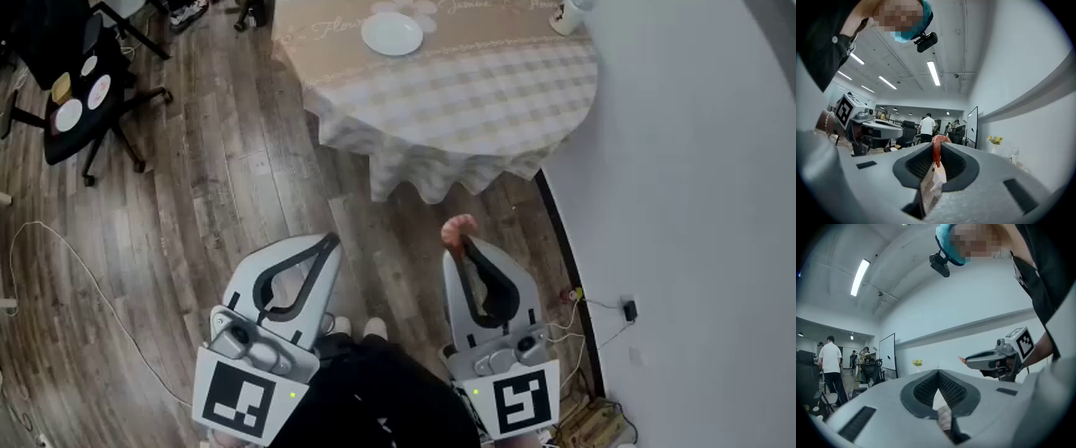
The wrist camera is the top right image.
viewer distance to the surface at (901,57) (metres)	2.03
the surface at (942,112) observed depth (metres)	5.59
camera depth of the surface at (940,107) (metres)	3.80
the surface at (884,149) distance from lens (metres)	1.07
